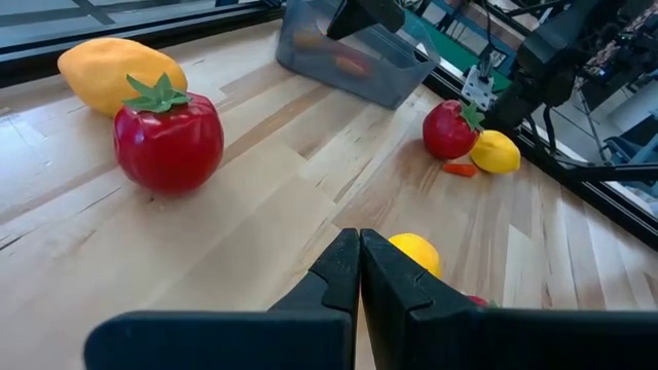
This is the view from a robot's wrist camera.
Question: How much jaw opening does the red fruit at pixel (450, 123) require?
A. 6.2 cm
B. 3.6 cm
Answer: A

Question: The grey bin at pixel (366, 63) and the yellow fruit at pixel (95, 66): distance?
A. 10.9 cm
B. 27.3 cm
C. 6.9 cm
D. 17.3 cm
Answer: B

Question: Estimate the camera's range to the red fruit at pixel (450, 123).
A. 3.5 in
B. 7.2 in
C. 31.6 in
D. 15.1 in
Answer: D

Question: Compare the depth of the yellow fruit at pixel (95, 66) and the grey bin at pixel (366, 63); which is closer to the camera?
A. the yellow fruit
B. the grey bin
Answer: A

